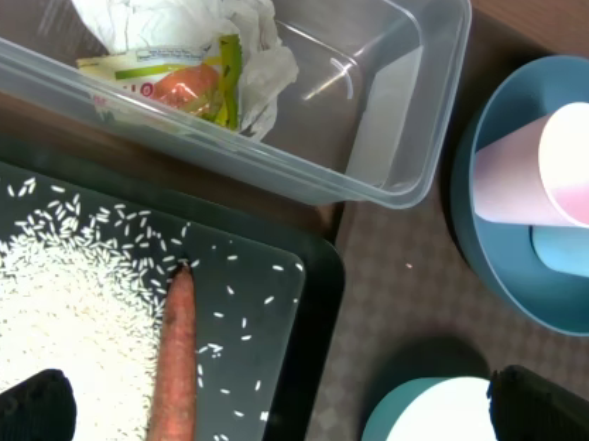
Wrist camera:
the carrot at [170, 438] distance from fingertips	7.3 inches
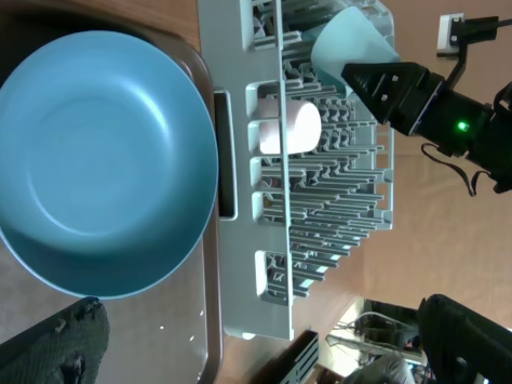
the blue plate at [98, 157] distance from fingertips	10.0 inches
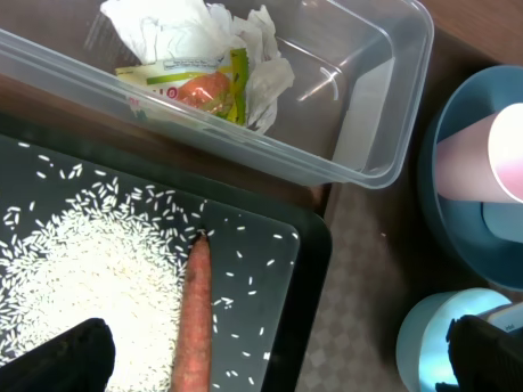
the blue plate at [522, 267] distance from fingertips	13.3 inches
